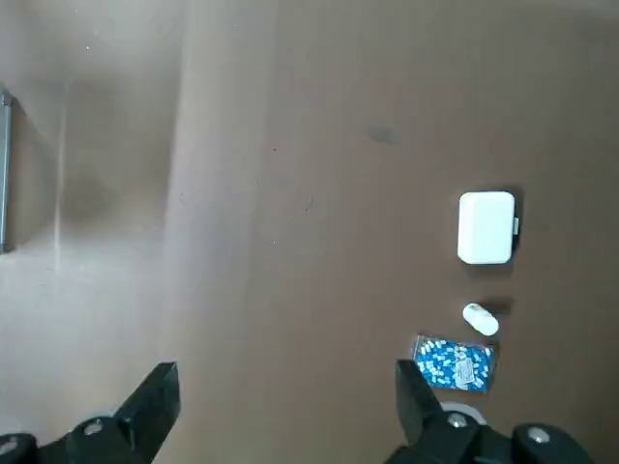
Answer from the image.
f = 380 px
To protect a centred gripper from the blue packet near [450, 364], on which side should a bumper pad go, left or right? right
If the left and right halves of the photo were swapped, would the small white box near [488, 222] end up in the right half? no
Hit the small white box near [488, 222] from its left side, as seen in the image: would it move toward the picture's middle? no
